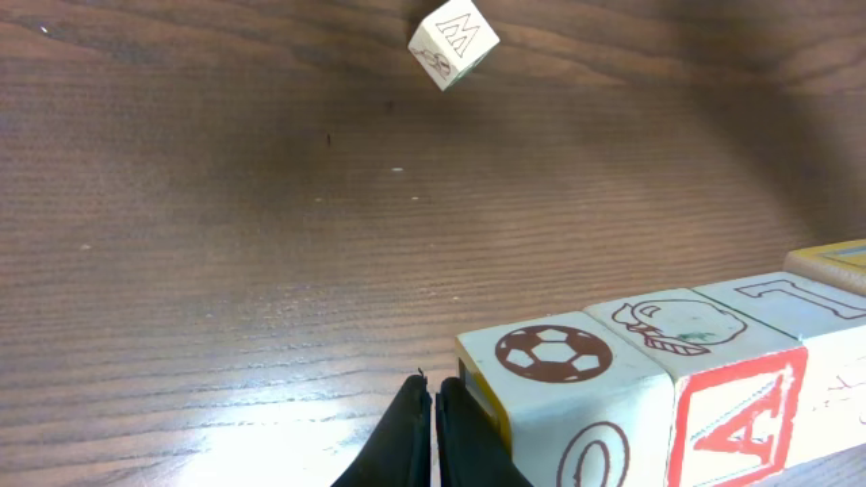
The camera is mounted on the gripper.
**What's the offset between my fingertips and the X-printed block seen at (834, 394), per axis of my own frame? Report lengths in centimetres.**
8.2 right, 0.6 up, 0.5 back

